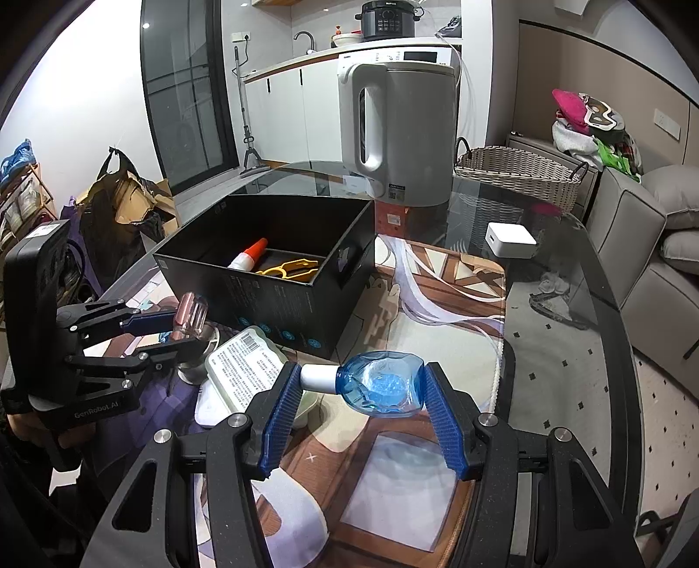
Query: From the viewpoint of this shot, is the spot at pixel (463, 438) under 4 cm away?
Result: no
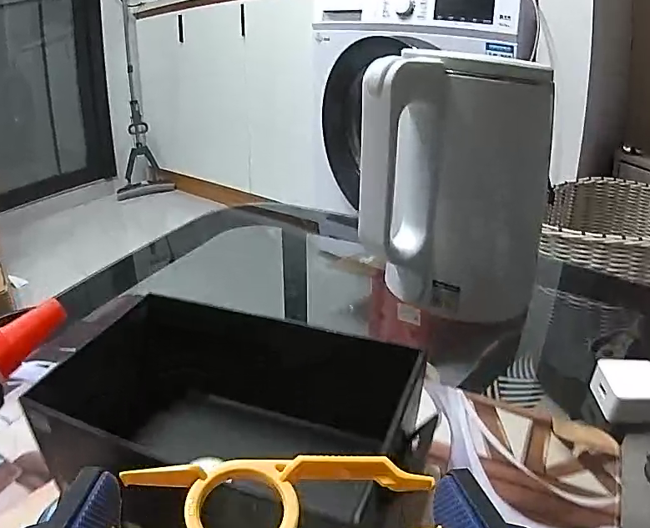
Query: From the viewpoint of this shot, is the spot at pixel (223, 21) under 100 cm away?
Result: no
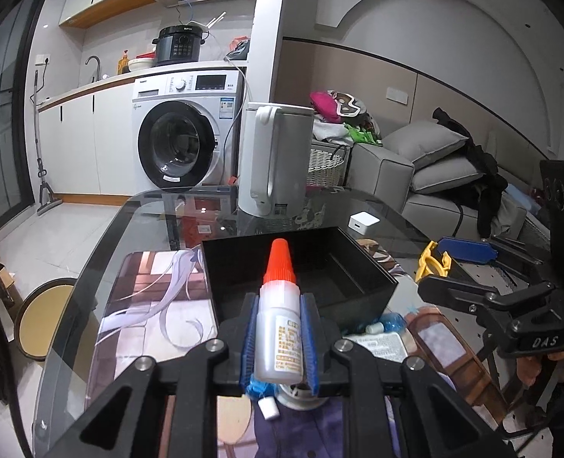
Query: From the viewpoint of this shot, is the spot at pixel (153, 297) under 39 cm away?
Result: yes
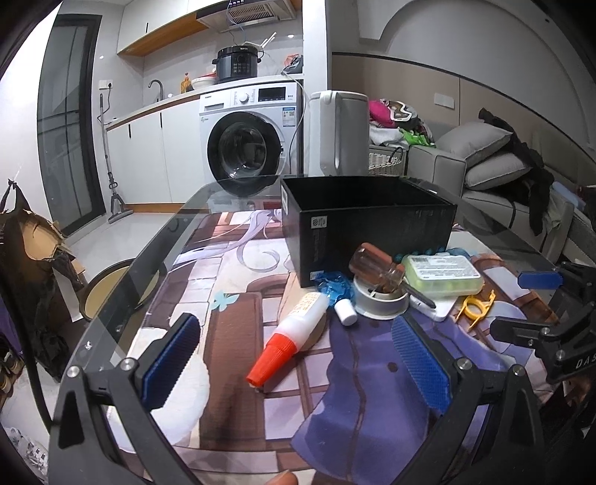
Query: From the viewpoint of this shot, is the spot at pixel (107, 208) under 300 cm away?
Result: yes
